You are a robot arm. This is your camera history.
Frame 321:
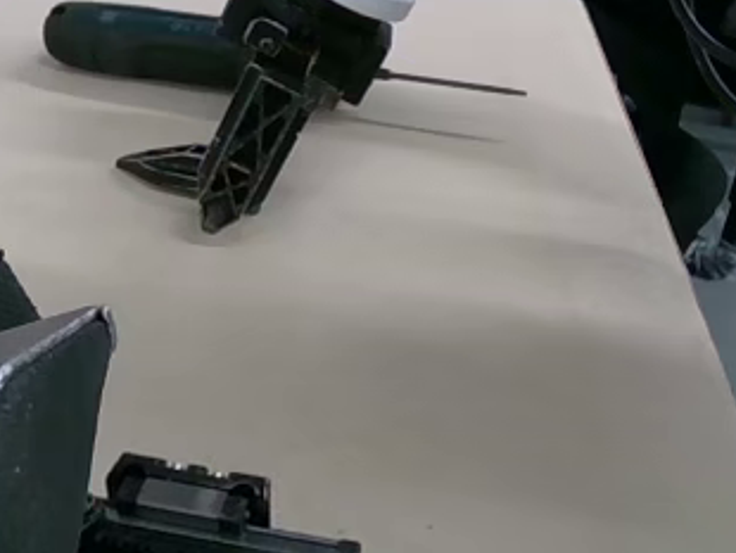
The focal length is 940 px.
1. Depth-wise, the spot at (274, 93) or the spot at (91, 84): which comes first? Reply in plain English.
The spot at (274, 93) is the nearer one.
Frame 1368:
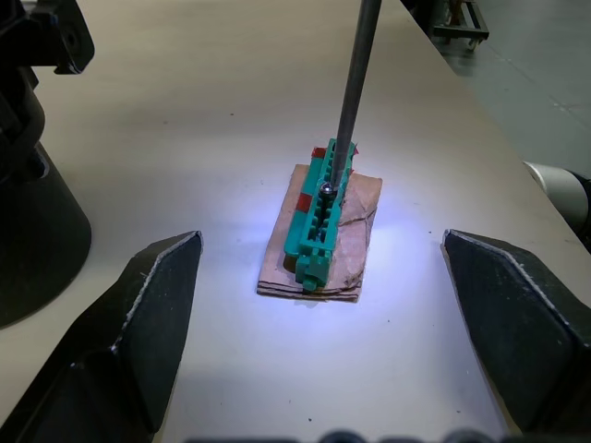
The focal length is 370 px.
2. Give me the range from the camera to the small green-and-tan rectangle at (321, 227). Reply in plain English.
10.0 centimeters from the camera.
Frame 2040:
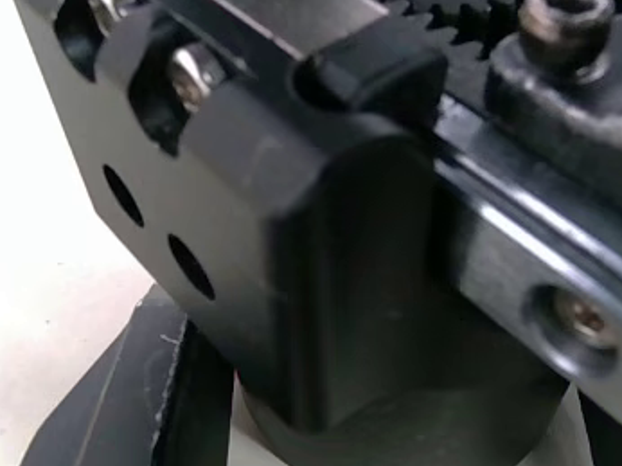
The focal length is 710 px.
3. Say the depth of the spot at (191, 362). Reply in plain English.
I'd say 6.8 centimeters.
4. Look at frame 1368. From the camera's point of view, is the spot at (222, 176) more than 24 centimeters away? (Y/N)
N
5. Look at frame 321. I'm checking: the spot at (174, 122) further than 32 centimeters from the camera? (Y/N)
Y
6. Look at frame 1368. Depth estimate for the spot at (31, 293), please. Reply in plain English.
9.2 centimeters or so.
